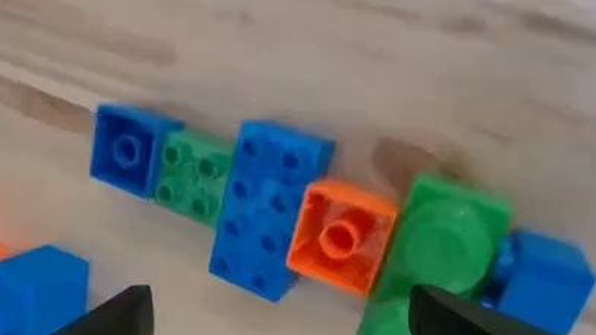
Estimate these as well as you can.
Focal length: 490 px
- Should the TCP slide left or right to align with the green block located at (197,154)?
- Left.
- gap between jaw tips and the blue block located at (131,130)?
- Approximately 12.2 centimeters.
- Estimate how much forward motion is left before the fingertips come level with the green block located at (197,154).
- Approximately 9.2 centimeters.
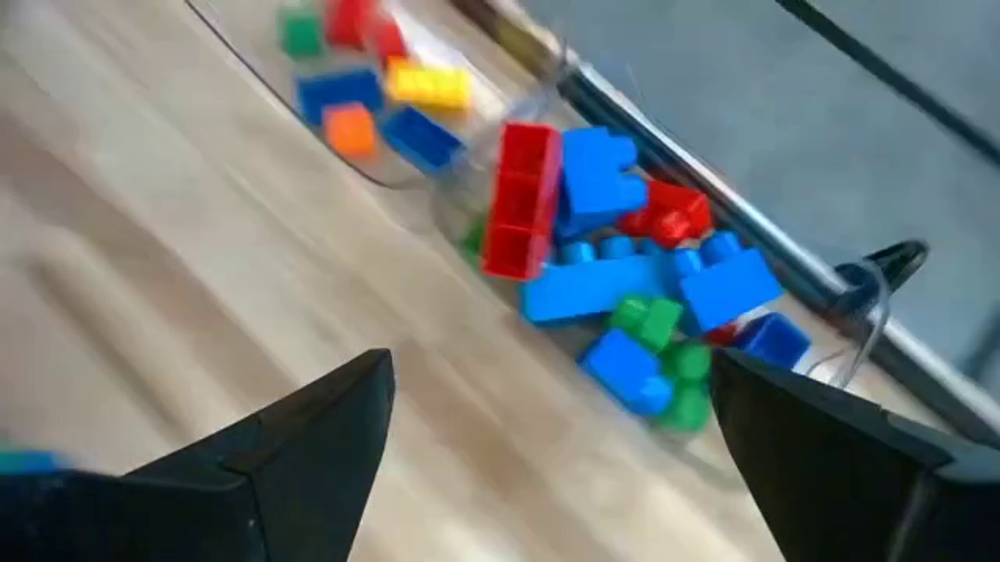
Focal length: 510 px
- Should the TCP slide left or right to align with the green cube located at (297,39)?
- Left.
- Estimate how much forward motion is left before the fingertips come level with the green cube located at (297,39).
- Approximately 37.4 centimeters.
